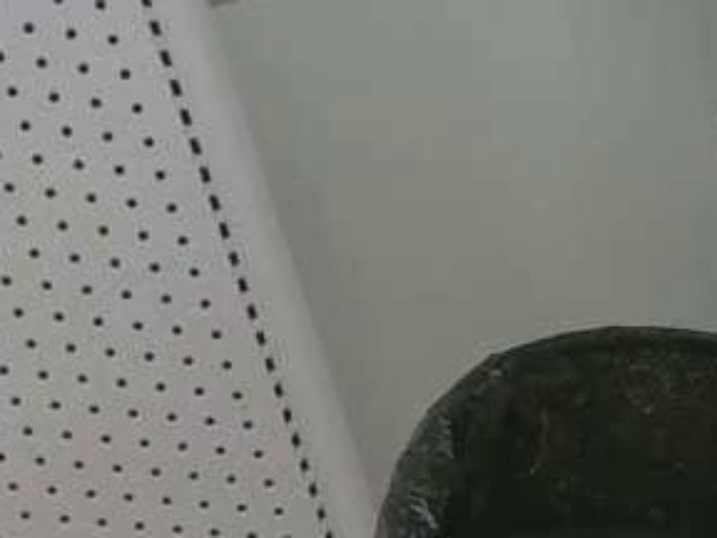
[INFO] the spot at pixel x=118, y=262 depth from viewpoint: 48.0 centimetres.
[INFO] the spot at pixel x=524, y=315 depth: 105.4 centimetres.
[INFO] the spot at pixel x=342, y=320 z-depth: 103.6 centimetres.
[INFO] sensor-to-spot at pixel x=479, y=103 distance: 102.4 centimetres.
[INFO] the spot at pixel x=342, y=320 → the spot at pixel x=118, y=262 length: 56.8 centimetres.
